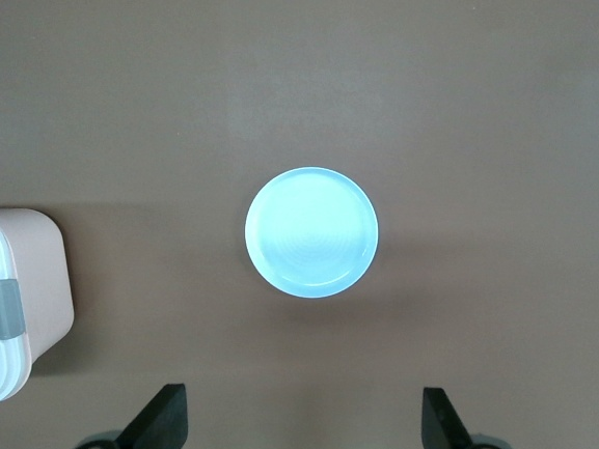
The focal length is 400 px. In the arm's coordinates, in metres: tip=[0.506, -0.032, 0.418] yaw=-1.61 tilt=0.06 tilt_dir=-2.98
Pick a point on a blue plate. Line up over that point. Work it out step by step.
Blue plate: pixel (310, 232)
Where the gripper would land: (320, 240)
Gap right in the picture ≈ -0.013 m
Gap up in the picture ≈ 0.011 m
Picture right, in the arm's axes = (cos(yaw), sin(yaw)) = (cos(-1.61), sin(-1.61)) = (-0.039, -0.999)
Picture up, in the arm's axes = (-sin(yaw), cos(yaw)) = (0.999, -0.039)
Move = gap right × picture right + gap up × picture up = -0.013 × (-0.039, -0.999) + 0.011 × (0.999, -0.039) = (0.011, 0.013) m
Goal = tip + move = (0.506, -0.032) + (0.011, 0.013) = (0.517, -0.019) m
Distance to move = √(0.011² + 0.013²) = 0.017 m
Already lined up (within 0.02 m)? 0.017 < 0.02, so yes
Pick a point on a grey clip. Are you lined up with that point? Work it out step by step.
Grey clip: pixel (10, 310)
Where the gripper would land: (320, 240)
Gap right in the picture ≈ -0.333 m
Gap up in the picture ≈ -0.049 m
Picture right, in the arm's axes = (cos(yaw), sin(yaw)) = (cos(-1.61), sin(-1.61)) = (-0.039, -0.999)
Picture up, in the arm's axes = (-sin(yaw), cos(yaw)) = (0.999, -0.039)
Move = gap right × picture right + gap up × picture up = -0.333 × (-0.039, -0.999) + (-0.049) × (0.999, -0.039) = (-0.036, 0.335) m
Goal = tip + move = (0.506, -0.032) + (-0.036, 0.335) = (0.470, 0.303) m
Distance to move = √((-0.036)² + 0.335²) = 0.337 m
Lined up (within 0.02 m)? 0.337 ≥ 0.02, so no
